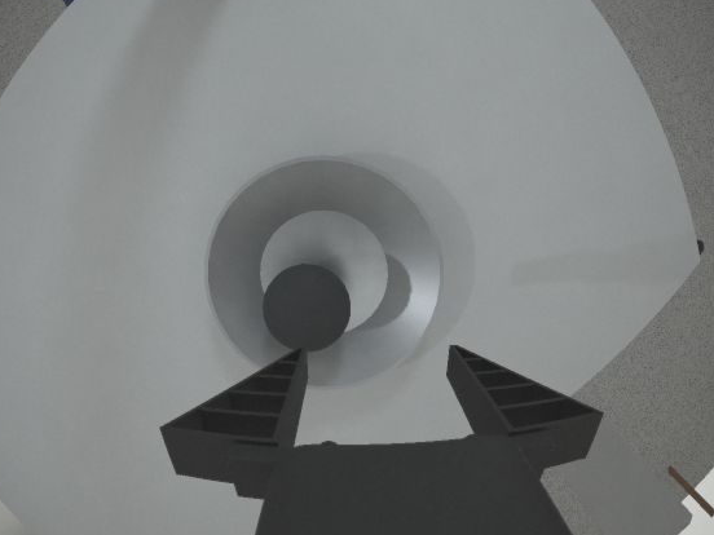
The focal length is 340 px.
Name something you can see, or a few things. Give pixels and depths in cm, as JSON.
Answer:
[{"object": "ball", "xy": [307, 308], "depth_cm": 18.7}, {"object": "plate", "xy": [335, 235], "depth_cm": 23.5}]

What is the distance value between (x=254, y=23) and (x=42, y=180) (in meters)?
0.241

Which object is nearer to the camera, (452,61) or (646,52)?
(452,61)

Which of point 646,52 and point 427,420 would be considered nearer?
point 427,420

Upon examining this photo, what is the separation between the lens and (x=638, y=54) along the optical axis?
1.026 metres

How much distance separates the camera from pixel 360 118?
8.78 inches

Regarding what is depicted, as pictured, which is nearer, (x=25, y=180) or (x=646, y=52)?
(x=25, y=180)

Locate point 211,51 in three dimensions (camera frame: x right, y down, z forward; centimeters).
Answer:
(-11.0, -16.6, 20.6)

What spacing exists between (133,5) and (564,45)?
14.81 inches

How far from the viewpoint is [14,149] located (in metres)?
0.205

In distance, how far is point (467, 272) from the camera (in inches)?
9.78

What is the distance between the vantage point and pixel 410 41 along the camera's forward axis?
0.212 meters

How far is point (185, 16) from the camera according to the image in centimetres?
19.7

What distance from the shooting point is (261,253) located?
0.772ft

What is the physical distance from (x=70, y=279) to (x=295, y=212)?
0.228 m

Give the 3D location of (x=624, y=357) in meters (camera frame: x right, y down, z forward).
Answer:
(1.383, 0.454, 1.335)

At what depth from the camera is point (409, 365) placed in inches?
10.32

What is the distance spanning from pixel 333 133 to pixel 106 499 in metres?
0.526
